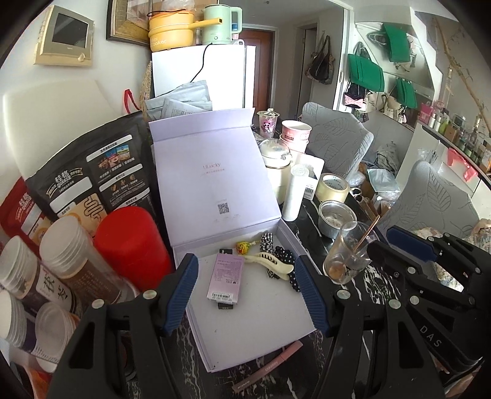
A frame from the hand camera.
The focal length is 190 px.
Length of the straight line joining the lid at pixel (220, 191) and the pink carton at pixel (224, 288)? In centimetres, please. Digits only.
18
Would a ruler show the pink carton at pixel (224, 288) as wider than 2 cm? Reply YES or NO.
YES.
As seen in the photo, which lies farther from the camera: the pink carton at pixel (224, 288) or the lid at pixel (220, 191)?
lid
